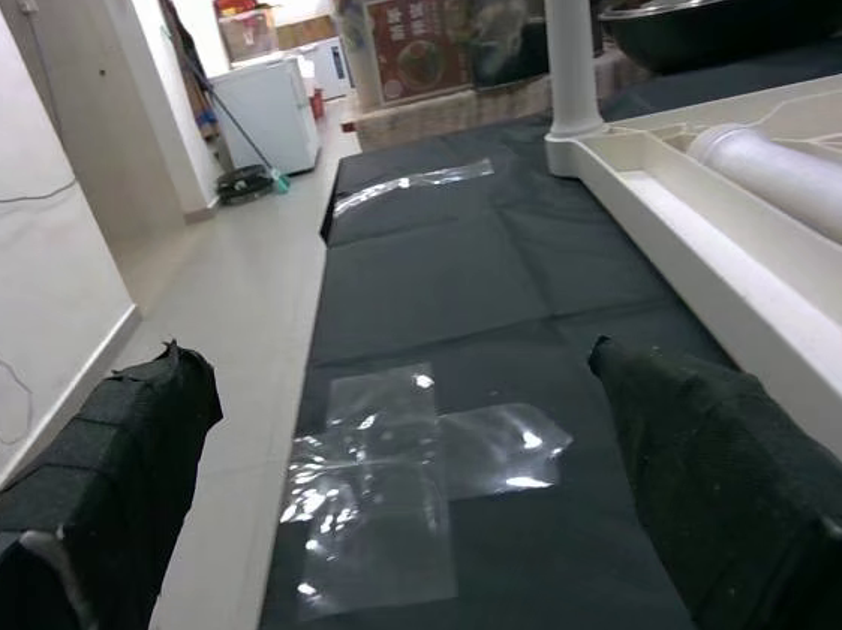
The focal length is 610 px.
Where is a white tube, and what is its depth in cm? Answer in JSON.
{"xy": [577, 115], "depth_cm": 52.9}
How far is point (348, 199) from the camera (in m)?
0.65
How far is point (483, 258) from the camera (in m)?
0.43
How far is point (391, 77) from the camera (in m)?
1.16
